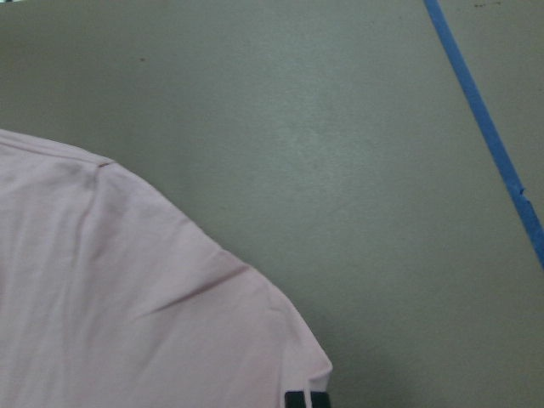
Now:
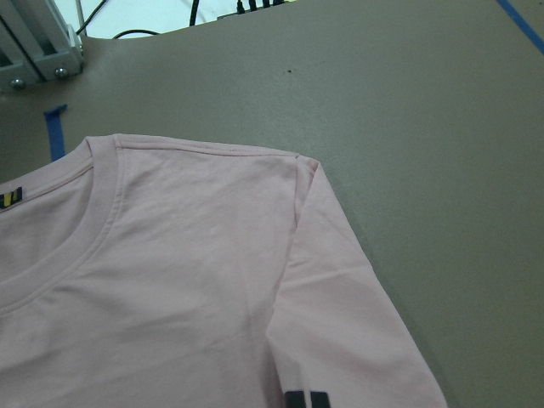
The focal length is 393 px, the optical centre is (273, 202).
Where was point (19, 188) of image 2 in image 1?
out of view
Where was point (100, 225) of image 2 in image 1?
out of view
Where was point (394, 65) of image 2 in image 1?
[262, 64]
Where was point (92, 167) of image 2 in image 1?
out of view
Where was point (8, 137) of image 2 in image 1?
out of view
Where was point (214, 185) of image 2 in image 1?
[9, 186]
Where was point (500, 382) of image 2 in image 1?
out of view
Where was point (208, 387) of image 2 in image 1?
out of view
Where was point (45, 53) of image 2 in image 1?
out of view
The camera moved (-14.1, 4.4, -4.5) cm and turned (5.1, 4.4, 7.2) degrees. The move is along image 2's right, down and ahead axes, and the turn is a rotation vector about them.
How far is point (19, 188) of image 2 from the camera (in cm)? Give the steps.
In image 1: out of view, so can't triangulate
Depth by eye ≈ 27.4 cm
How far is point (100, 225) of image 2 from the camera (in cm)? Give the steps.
In image 1: out of view, so can't triangulate
Depth by eye ≈ 26.2 cm
